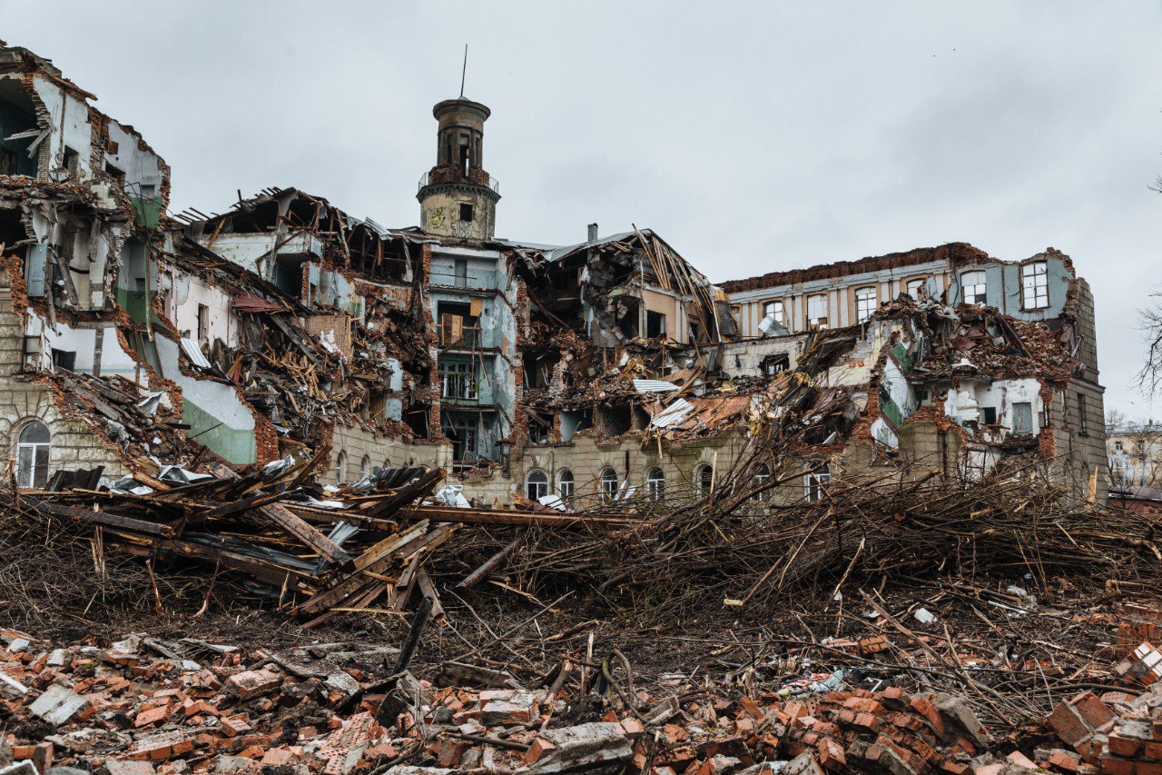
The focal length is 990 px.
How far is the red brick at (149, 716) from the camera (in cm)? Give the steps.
Edge pixels: (134, 721), (169, 712)
Real size ≈ 22.8 cm
Size in the image = √((169 − 134)² + (721 − 712)²) = 36 px
Distance = focal length × real size / size in the image = 990 × 22.8 / 36 = 627.0 cm
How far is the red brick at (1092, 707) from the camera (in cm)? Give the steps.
Edge pixels: (1079, 694), (1105, 723)
Real size ≈ 20.8 cm
Size in the image = √((1105 − 1079)² + (723 − 694)²) = 39 px
Distance = focal length × real size / size in the image = 990 × 20.8 / 39 = 528.0 cm
